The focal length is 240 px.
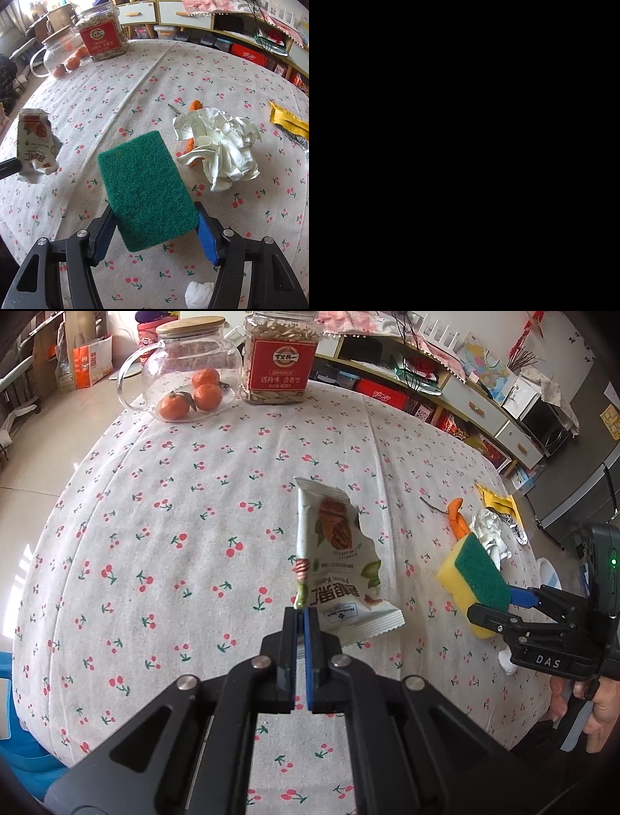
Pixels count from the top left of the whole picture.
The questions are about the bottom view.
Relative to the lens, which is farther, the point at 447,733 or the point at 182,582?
the point at 182,582

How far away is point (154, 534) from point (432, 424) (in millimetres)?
1436

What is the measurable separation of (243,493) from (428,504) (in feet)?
0.716

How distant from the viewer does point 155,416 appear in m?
0.223

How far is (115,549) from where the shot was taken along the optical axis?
0.155 metres

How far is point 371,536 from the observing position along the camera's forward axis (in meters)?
0.212

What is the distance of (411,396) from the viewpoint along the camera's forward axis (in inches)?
38.27

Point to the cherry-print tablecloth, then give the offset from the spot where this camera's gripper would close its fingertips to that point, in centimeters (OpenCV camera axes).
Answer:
(174,543), offset (-9.8, -4.4, 3.9)

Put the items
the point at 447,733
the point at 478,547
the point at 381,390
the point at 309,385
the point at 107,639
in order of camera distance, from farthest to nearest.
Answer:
the point at 381,390
the point at 309,385
the point at 478,547
the point at 107,639
the point at 447,733

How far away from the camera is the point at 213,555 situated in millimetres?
173

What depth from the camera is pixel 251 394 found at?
0.261 metres

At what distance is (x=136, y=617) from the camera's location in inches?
5.46

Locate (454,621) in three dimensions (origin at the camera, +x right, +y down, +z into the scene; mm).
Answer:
(157, 67, 198)

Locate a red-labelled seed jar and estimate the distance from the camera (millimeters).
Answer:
[282,358], 216 millimeters

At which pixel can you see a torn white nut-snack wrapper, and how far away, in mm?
(342, 558), 142 mm

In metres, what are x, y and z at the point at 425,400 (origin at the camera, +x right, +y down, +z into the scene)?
(0.684, -0.845, 0.965)

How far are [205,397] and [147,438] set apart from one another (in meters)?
0.085

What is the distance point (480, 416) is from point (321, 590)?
1.447 m

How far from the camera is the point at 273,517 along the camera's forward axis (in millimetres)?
198

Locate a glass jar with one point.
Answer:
(182,369)

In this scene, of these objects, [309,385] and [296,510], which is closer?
[296,510]
